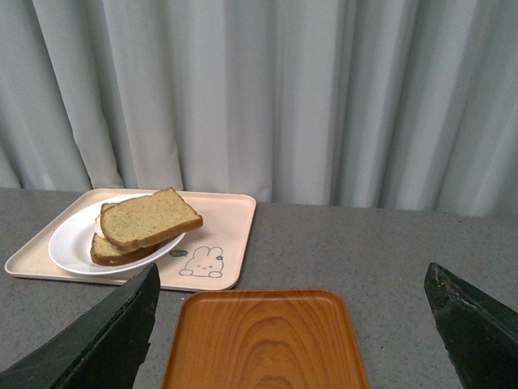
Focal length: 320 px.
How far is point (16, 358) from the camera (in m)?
0.390
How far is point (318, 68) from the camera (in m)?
0.554
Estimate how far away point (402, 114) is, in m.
0.620
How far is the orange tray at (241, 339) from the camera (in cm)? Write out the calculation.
Physical size ≈ 22.5 cm
Edges: (173, 339), (354, 339)
Size in pixels = 354 - 173 = 181 px
Depth = focal length * physical size / size in pixels = 320 * 22.5 / 181 = 39.8 cm
